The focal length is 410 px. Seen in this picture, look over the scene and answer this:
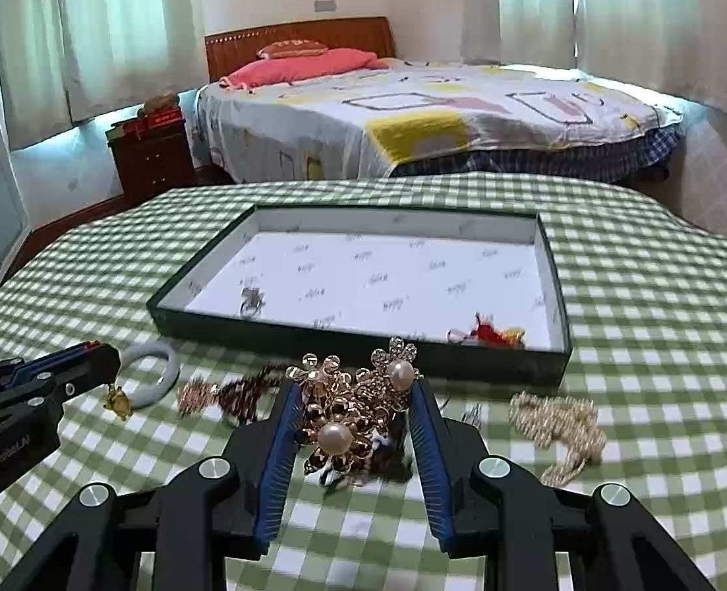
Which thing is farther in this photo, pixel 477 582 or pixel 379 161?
pixel 379 161

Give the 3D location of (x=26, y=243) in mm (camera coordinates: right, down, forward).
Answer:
(-2080, -318, 1860)

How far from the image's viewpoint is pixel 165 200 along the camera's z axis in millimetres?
720

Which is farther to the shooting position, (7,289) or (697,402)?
(7,289)

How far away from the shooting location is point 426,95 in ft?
3.107

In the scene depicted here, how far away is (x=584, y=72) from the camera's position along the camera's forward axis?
1442mm

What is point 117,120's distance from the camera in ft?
6.587

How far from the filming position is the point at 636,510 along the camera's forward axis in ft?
0.193

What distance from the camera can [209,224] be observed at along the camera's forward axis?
529 mm

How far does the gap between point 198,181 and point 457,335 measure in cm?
241.3

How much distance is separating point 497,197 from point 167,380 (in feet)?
1.611

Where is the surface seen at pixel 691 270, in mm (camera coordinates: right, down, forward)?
(368, -27, 345)

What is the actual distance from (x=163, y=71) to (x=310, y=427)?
2601 millimetres

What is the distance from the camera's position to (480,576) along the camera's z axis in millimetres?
155

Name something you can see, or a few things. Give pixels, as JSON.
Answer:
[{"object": "pearl chain", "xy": [560, 426]}]

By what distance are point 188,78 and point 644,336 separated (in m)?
2.570

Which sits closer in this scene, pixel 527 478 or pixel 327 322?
pixel 527 478

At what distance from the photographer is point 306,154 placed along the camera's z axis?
89.9 cm
